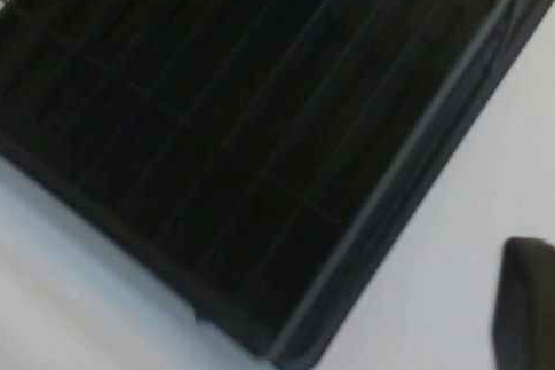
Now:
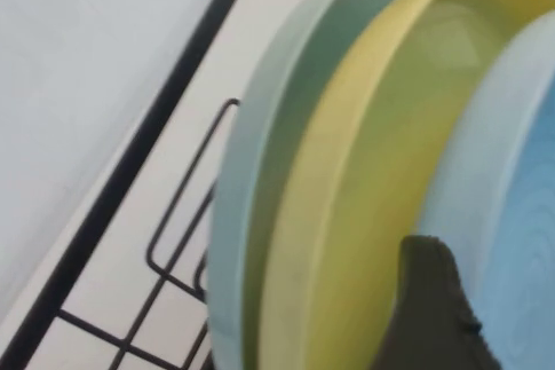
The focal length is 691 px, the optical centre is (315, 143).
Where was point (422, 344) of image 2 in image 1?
on the gripper
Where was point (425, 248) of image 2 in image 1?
on the gripper
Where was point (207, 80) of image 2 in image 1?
out of view
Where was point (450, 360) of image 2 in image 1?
on the gripper
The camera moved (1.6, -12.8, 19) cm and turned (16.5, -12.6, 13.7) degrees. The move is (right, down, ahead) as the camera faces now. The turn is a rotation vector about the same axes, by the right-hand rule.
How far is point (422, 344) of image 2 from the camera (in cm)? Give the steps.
In image 1: it moves with the camera, so can't triangulate
Depth ~ 7.7 cm
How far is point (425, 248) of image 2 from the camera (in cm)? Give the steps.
In image 1: it moves with the camera, so can't triangulate
Depth ~ 10.6 cm
